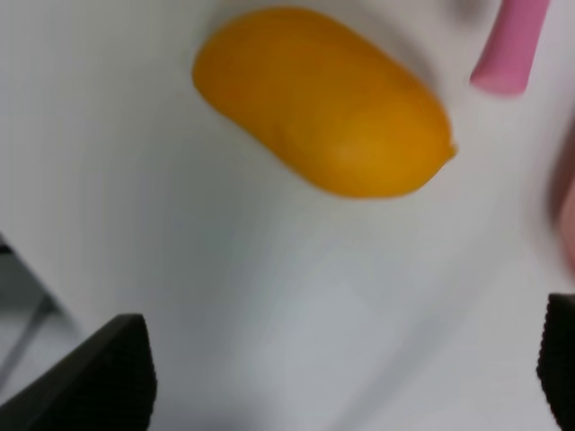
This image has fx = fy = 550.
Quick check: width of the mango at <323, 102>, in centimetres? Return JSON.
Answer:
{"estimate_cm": 6.9}
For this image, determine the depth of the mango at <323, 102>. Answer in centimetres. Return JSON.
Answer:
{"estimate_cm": 24.9}
